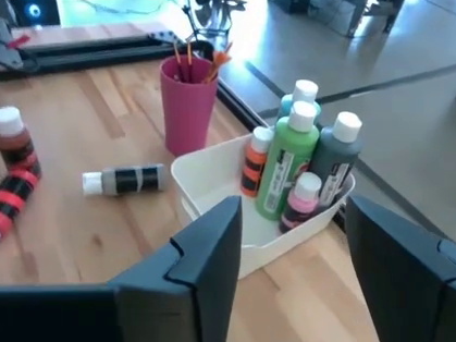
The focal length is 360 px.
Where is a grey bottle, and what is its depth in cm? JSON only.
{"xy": [339, 148], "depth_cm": 38.2}
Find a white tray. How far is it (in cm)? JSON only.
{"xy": [206, 171], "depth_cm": 44.9}
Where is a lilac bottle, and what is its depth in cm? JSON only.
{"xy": [303, 199], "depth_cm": 39.3}
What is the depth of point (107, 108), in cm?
57.6
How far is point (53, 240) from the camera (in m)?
0.388
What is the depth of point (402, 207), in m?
1.765
